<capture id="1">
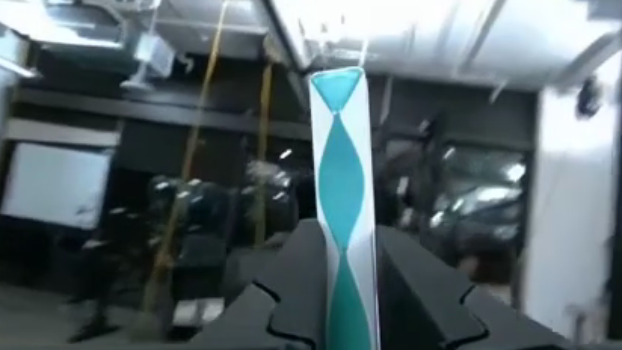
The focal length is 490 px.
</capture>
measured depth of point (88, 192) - 5.0m.
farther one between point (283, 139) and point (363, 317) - Point (283, 139).
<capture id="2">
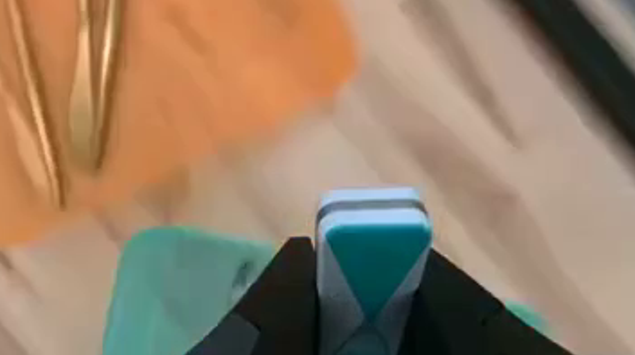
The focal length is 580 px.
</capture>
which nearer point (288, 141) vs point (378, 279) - Point (378, 279).
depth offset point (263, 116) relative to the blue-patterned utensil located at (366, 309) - 0.2m.
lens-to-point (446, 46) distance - 0.3m.
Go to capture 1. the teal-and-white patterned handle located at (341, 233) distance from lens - 0.1m.
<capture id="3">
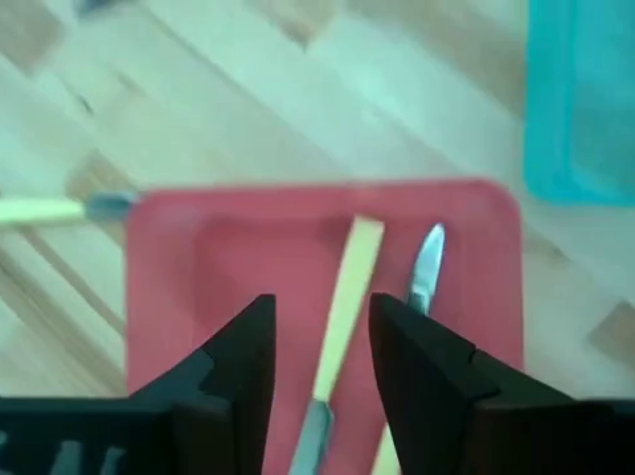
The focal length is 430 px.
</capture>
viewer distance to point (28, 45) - 0.3m.
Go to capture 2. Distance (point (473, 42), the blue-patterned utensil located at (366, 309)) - 0.3m.
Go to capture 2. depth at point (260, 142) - 0.3m.
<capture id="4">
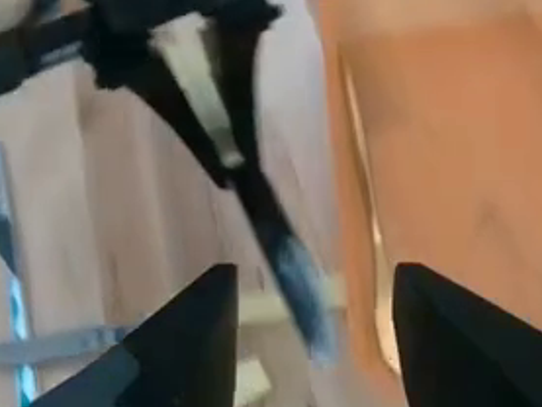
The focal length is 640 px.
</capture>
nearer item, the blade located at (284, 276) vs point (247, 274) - The blade located at (284, 276).
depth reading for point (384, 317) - 0.3m.
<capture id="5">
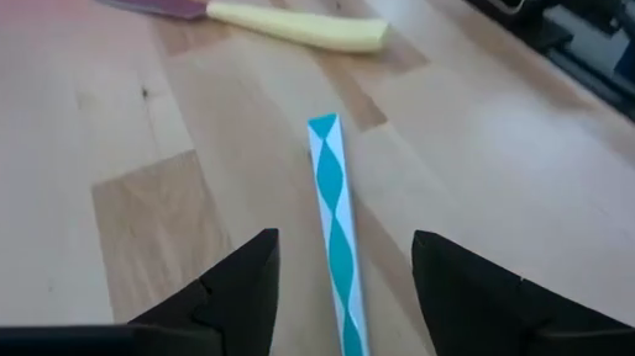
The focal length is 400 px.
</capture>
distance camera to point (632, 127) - 0.2m.
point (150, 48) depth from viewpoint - 0.2m.
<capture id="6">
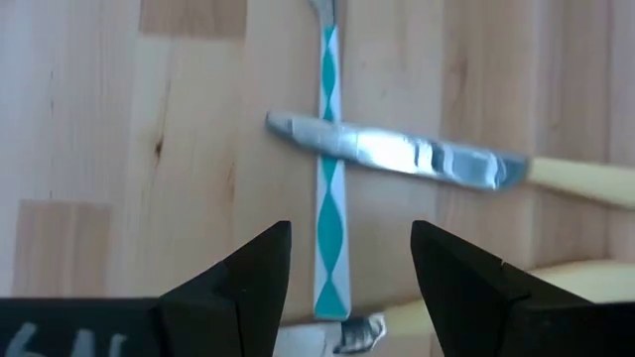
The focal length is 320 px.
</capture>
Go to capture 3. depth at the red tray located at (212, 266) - 0.3m.
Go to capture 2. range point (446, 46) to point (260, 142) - 0.1m.
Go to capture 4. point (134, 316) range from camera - 0.4m.
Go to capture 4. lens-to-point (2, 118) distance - 0.4m.
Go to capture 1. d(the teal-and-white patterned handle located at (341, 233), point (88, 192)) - 5.4m.
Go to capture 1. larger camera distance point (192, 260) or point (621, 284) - Point (192, 260).
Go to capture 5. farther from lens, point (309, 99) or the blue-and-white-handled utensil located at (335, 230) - Point (309, 99).
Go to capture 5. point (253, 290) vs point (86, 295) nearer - Point (253, 290).
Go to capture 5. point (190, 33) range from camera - 0.2m.
